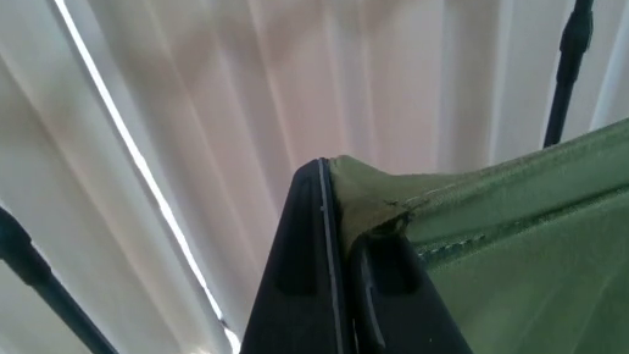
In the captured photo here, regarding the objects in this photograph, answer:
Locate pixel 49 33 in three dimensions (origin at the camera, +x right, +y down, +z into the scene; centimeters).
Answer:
(-33.9, -18.3, 49.5)

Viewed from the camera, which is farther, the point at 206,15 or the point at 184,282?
the point at 184,282

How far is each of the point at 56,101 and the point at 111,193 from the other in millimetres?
164

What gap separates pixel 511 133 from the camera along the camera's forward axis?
92.4cm

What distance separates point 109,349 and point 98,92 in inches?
13.48

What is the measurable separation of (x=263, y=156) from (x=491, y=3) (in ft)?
1.633

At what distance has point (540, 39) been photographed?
82.1cm

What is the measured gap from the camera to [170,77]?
59.1 cm

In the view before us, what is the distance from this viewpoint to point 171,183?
0.657 metres

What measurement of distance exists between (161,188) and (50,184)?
0.165 meters

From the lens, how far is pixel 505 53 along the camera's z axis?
79.8cm

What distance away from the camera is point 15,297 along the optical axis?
0.656m

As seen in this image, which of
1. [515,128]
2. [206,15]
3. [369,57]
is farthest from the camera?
[515,128]

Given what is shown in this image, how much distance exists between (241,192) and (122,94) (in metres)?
0.265

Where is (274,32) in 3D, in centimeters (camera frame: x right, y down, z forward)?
(-6.2, -22.4, 61.8)

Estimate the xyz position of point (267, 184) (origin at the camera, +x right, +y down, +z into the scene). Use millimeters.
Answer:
(-87, 15, 726)

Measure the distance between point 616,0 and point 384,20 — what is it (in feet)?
1.776

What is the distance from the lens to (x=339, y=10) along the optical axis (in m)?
0.629

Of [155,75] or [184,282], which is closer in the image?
[155,75]

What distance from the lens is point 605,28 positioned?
0.870 metres

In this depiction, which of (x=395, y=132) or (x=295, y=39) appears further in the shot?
(x=395, y=132)

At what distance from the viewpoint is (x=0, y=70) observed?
0.514 metres

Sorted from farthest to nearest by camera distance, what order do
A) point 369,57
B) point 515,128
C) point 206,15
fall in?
point 515,128 → point 369,57 → point 206,15
